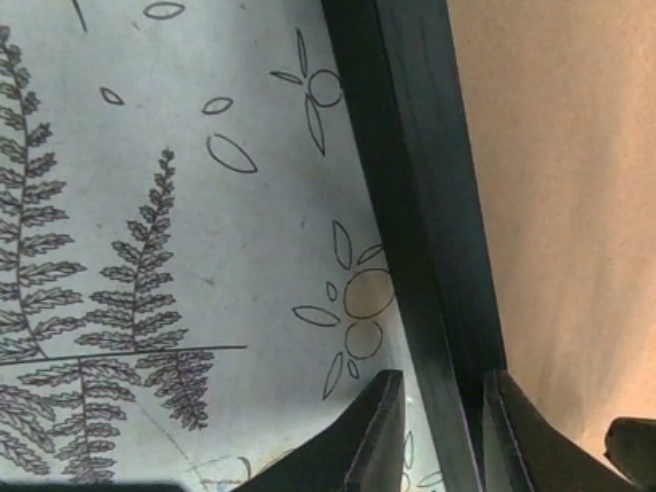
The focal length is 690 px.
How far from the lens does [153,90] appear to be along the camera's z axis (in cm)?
11.0

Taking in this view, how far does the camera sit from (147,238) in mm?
115

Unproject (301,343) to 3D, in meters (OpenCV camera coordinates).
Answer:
(-0.005, 0.019, 0.135)

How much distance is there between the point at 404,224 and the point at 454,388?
0.039 m

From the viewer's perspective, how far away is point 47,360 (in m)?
0.111

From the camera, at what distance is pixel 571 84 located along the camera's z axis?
0.152 metres

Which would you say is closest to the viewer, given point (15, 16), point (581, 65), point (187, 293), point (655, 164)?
point (15, 16)

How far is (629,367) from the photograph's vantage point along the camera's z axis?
193mm

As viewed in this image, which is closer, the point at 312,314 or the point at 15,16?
the point at 15,16

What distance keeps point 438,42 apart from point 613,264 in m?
0.087

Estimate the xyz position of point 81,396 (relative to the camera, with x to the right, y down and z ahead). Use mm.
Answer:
(-38, 24, 115)

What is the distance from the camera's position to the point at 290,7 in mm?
118

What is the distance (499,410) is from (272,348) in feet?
0.146

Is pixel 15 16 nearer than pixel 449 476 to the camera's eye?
Yes

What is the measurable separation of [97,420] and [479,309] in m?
0.074

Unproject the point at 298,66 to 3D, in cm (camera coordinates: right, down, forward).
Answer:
(-0.4, -3.0, 12.2)

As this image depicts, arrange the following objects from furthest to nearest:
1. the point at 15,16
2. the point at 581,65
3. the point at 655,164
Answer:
the point at 655,164 → the point at 581,65 → the point at 15,16

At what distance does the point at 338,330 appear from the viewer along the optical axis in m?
0.139

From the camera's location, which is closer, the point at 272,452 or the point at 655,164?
the point at 272,452

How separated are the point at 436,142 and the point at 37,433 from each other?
0.081 metres

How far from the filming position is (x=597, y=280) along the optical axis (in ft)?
0.571

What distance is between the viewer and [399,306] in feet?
0.476

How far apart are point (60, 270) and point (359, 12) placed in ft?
0.201
